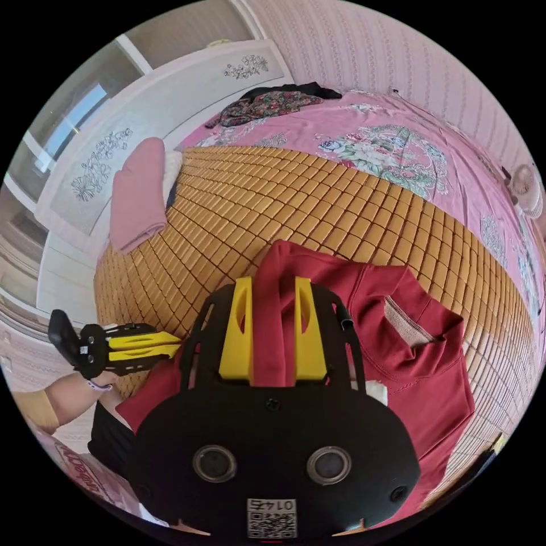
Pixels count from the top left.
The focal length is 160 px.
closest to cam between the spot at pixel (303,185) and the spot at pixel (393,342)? the spot at pixel (393,342)
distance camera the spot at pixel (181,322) 24.1 cm
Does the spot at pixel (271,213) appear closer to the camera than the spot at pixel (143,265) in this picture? yes
